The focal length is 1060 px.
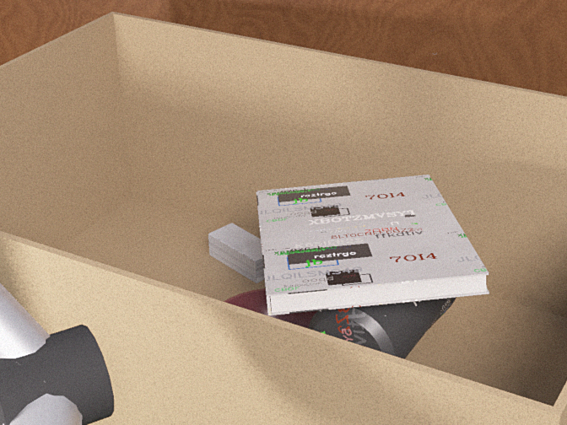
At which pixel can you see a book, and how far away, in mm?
[363,245], 750 mm

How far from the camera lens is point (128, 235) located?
1.139 m

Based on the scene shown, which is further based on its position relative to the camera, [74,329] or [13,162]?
[13,162]

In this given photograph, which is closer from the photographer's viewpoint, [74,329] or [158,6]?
[74,329]

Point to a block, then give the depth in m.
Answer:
(238, 251), 1.057 m

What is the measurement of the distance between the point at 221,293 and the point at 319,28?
12.71 inches

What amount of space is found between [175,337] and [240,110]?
44.4cm

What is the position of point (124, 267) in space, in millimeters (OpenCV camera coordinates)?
(-162, 56, 1084)

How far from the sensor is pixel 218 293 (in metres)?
1.040

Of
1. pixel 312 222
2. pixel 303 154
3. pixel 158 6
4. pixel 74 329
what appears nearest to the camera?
pixel 74 329

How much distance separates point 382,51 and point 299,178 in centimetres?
18.7

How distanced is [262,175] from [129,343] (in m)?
0.428

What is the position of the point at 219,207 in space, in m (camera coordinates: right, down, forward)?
(-0.069, -0.006, 1.152)

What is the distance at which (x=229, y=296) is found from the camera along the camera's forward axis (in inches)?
40.74

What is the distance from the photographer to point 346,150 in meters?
1.034

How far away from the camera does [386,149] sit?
1010 mm

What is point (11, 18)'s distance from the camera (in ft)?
4.111

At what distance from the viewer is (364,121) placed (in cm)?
100.8

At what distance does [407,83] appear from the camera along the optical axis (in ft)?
3.169
